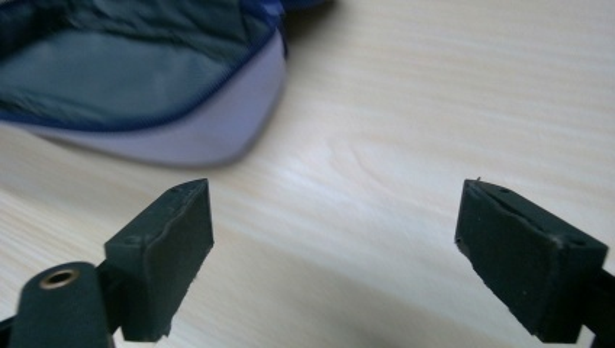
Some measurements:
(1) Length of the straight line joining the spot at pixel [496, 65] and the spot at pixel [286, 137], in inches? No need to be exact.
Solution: 6 in.
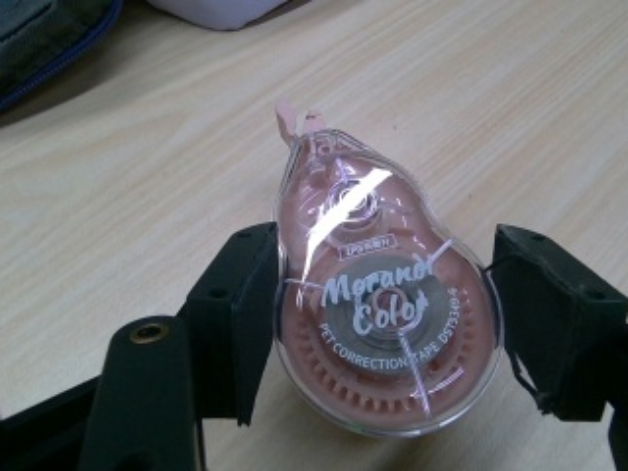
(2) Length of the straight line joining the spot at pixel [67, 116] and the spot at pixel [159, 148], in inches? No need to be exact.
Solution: 2 in.
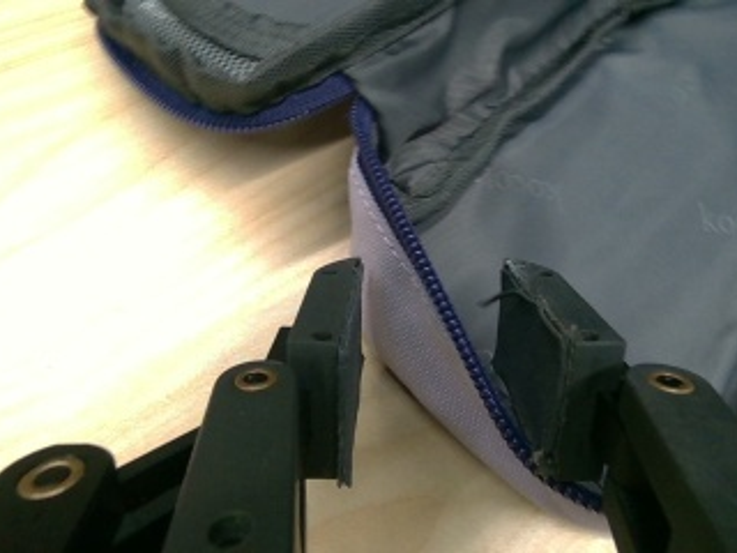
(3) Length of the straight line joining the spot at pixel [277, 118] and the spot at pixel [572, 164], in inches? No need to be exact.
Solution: 3 in.
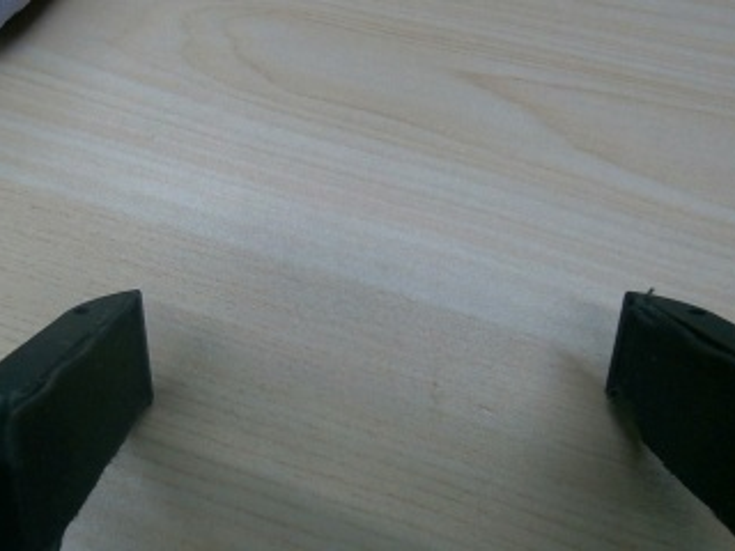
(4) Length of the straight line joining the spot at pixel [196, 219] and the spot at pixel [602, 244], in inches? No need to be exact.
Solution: 4 in.
